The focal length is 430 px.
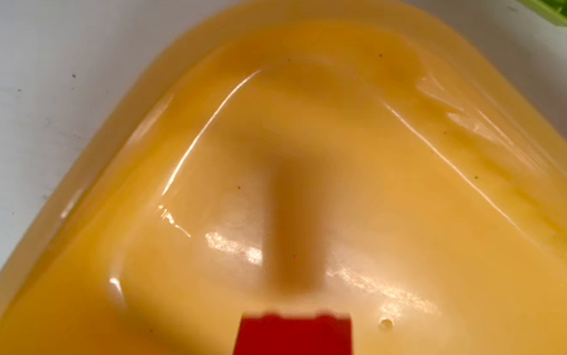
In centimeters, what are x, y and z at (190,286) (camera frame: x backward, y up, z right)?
(-17.2, -3.9, -3.5)

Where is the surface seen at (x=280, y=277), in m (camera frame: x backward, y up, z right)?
(-0.171, -0.036, -0.001)

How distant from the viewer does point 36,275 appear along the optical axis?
0.102 m

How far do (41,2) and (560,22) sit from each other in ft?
0.550

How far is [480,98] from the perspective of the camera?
0.291ft

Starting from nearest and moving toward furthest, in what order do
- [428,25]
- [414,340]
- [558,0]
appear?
[428,25] < [558,0] < [414,340]

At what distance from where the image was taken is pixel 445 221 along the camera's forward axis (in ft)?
0.540

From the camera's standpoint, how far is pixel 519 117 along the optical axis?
8.9 centimetres

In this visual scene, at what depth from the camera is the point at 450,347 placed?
0.184m

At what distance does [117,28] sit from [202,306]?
10.1 centimetres

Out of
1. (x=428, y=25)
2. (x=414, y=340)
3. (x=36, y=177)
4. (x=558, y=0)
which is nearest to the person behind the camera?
(x=428, y=25)

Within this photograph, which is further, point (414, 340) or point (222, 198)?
point (414, 340)

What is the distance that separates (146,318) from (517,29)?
17.0 cm

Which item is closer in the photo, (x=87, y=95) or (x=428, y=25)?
(x=428, y=25)

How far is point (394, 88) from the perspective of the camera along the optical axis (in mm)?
146

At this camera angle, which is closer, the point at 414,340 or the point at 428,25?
the point at 428,25

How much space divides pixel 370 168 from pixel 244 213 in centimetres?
4.9

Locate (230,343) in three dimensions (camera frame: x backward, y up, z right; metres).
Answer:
(-0.182, -0.063, -0.021)

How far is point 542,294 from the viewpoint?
0.175 m

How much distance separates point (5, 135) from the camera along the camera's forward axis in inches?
5.99

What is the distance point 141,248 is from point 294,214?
58 millimetres

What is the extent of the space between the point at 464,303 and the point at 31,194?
170 mm

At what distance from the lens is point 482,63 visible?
8.6cm
